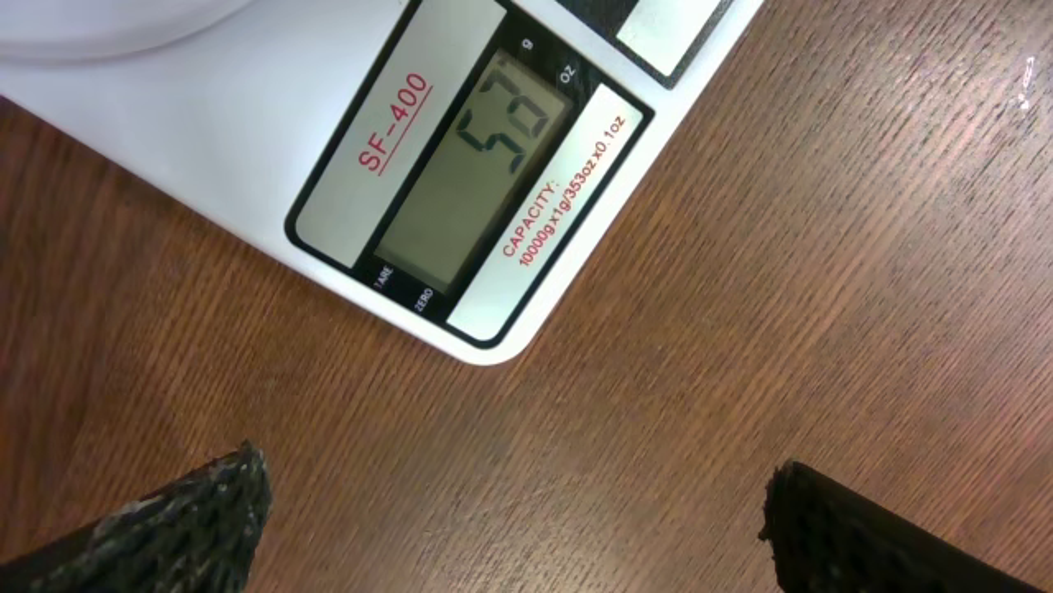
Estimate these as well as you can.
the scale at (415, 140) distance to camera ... 11.5 centimeters
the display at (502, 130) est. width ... 2.0 centimeters
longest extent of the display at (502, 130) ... 5.1 centimeters
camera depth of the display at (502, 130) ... 11.7 centimeters
